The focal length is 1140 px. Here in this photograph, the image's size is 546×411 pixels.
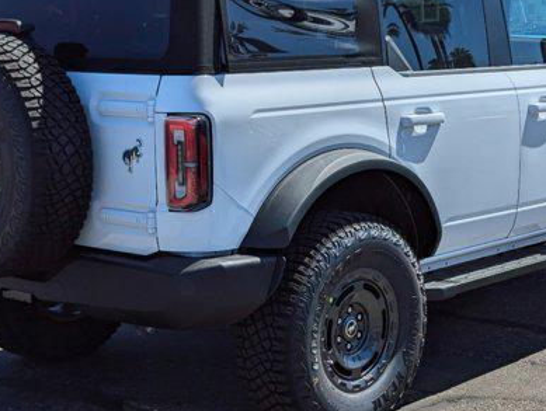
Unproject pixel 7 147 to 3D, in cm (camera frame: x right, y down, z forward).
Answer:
(-88, -19, 379)

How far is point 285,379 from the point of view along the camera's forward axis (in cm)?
395

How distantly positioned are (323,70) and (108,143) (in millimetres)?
864

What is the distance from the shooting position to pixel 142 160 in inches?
151

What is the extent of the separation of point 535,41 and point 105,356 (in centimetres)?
251

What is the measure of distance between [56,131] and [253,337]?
984 mm

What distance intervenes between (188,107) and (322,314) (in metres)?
0.91

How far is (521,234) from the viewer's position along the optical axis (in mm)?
5197

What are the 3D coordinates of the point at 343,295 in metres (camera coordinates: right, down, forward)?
(0.26, 0.33, 4.22)

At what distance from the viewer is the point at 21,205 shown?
3.77 meters

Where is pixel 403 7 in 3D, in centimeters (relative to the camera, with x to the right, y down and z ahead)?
(54, -81, 466)

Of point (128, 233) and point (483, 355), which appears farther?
point (483, 355)

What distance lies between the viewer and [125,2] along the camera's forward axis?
410 centimetres

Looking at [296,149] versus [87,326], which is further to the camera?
[87,326]

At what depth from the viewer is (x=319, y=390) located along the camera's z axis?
4042 millimetres

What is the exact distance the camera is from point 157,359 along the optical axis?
5327mm

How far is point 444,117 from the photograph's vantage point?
4596 millimetres

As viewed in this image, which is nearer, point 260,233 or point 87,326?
point 260,233

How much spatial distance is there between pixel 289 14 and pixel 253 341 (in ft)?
3.97

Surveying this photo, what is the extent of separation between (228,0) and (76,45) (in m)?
0.62

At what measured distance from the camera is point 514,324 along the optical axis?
19.2 ft
